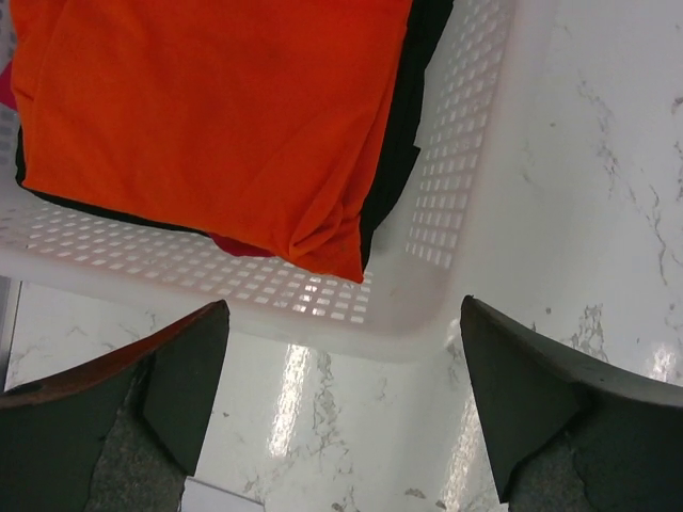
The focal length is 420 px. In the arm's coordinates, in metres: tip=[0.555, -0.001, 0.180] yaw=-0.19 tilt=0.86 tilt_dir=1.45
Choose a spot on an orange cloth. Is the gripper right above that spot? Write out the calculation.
Orange cloth: pixel (228, 117)
Where the gripper would land: (359, 283)
Error right in the picture: about -0.077 m
Error up in the picture: about 0.101 m
Picture right, in the arm's axes = (cos(yaw), sin(yaw)) = (cos(-0.19), sin(-0.19)) = (0.982, -0.189)
Picture up, in the arm's axes = (-sin(yaw), cos(yaw)) = (0.189, 0.982)
Move = error right * picture right + error up * picture up = -0.077 * (0.982, -0.189) + 0.101 * (0.189, 0.982) = (-0.057, 0.114) m
Goal = tip + move = (0.555, -0.001) + (-0.057, 0.114) = (0.498, 0.113) m
Distance to move = sqrt((-0.057)^2 + 0.114^2) = 0.127 m
Lined up (within 0.02 m)? 0.127 >= 0.02, so no
